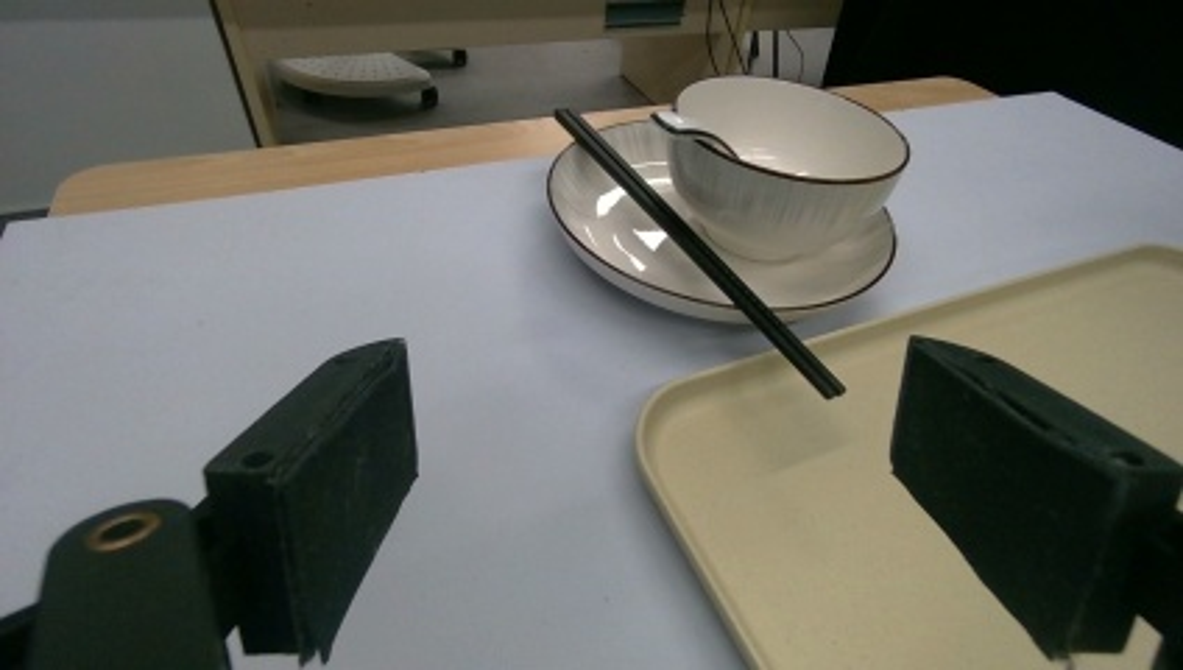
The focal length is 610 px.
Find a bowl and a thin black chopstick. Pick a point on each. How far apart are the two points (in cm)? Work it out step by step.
Bowl: pixel (782, 199), depth ≈ 25.9 cm
Thin black chopstick: pixel (707, 261), depth ≈ 25.2 cm
Offset across the image ≈ 4.3 cm
Depth offset = 25.9 − 25.2 = 0.7 cm
Straight-line distance = √(offset across the image² + depth offset²) = √(4.3² + 0.7²) = 4.4 cm
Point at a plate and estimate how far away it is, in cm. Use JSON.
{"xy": [618, 241], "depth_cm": 32.2}
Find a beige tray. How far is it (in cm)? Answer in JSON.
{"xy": [844, 587], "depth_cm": 19.8}
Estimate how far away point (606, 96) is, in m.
1.923
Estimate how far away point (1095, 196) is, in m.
0.424
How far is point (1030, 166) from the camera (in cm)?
45.2
